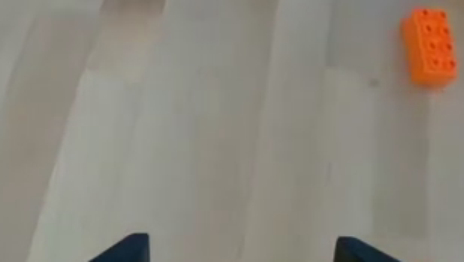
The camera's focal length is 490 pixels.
Question: Estimate the orange brick at (427, 33)'s real width, not how big it looks in the image. (Unit: inches)
Answer: Around 1.5 inches.

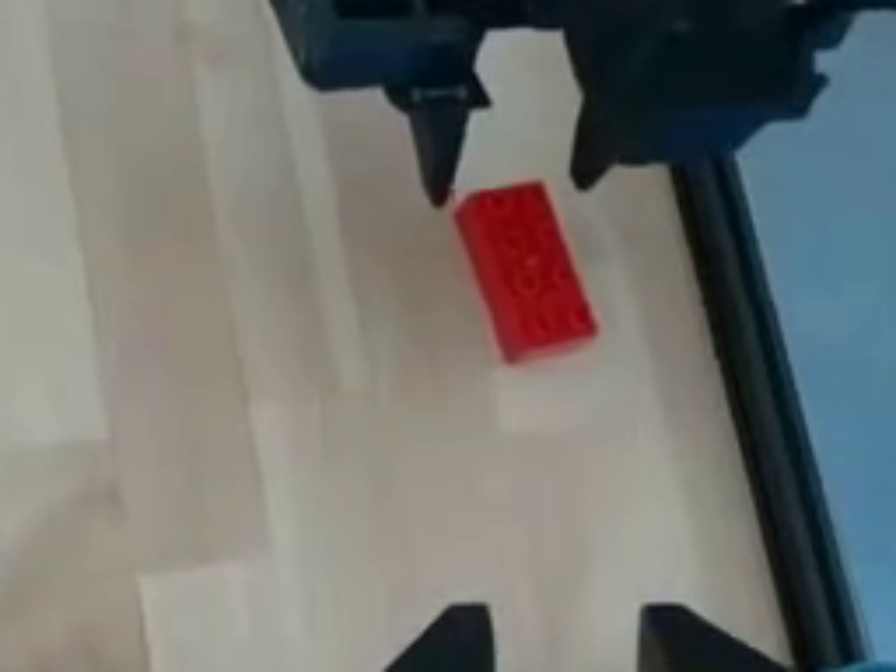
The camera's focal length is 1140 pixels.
Question: Estimate the red block at (509, 225)'s real width, not how big it looks in the image. (Unit: inches)
Answer: Around 1.4 inches.

